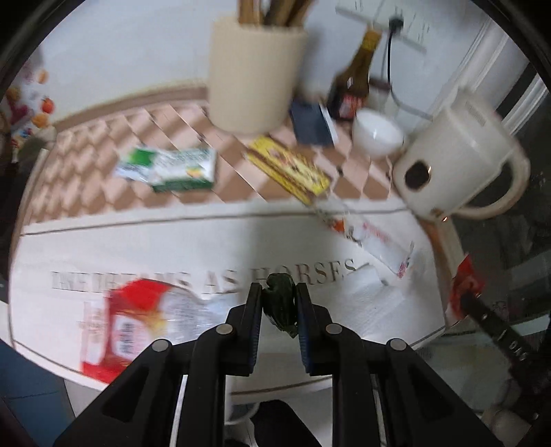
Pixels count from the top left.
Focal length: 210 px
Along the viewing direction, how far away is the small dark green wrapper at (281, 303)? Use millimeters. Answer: 111 millimeters
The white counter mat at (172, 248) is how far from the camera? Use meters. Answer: 0.24 meters
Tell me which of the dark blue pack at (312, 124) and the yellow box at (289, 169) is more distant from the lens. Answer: the dark blue pack
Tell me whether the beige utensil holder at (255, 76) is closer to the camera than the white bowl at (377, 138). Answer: yep
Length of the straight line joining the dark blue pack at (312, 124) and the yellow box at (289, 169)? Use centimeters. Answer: 16 centimeters
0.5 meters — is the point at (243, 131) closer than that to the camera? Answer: yep
